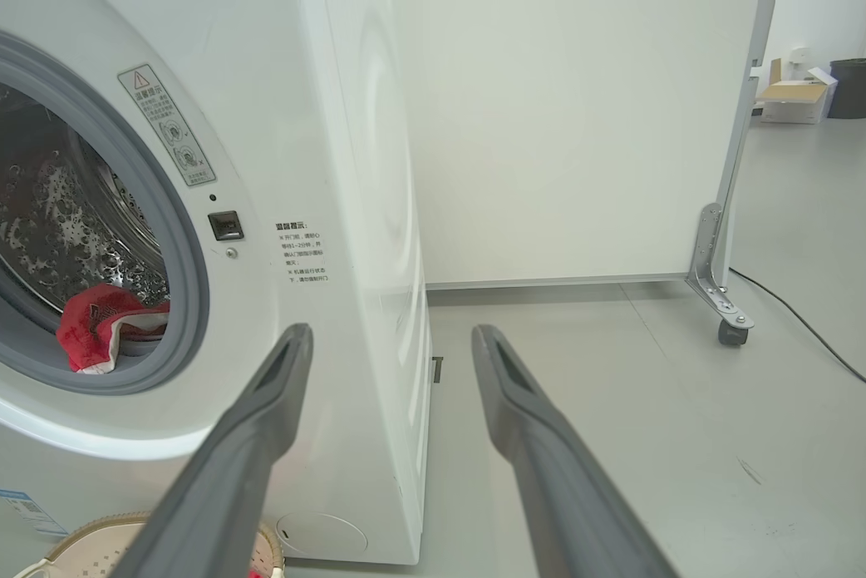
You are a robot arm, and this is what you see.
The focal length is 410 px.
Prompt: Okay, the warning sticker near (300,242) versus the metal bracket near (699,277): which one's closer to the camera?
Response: The warning sticker, by the look of it.

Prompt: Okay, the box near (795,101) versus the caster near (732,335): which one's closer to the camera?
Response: The caster, by the look of it.

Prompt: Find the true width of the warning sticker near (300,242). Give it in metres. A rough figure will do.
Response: roughly 0.03 m

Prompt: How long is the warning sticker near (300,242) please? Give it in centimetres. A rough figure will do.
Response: I'd say 4 cm.

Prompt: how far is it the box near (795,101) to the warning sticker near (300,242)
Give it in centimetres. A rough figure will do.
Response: About 289 cm apart.

